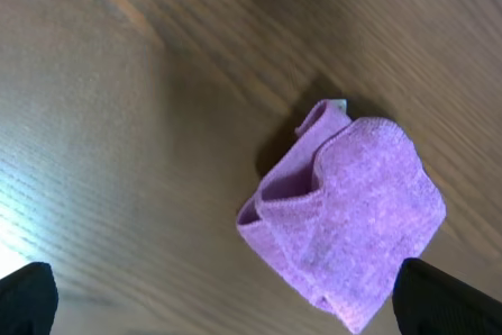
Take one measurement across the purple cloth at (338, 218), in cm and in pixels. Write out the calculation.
Actual size ~ 14.9 cm
Opposite edges: (290, 283), (403, 132)
Size in pixels = sqrt((403 - 290)**2 + (283 - 132)**2) = 189 px
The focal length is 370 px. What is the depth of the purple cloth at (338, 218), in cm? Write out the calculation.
Distance from the camera = focal length * actual size / size in pixels = 370 * 14.9 / 189 = 29.2 cm
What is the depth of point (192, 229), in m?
0.283
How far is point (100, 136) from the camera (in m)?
0.257
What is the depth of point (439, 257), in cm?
36.0
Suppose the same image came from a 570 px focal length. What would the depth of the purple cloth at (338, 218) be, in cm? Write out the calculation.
Distance from the camera = focal length * actual size / size in pixels = 570 * 14.9 / 189 = 44.9 cm
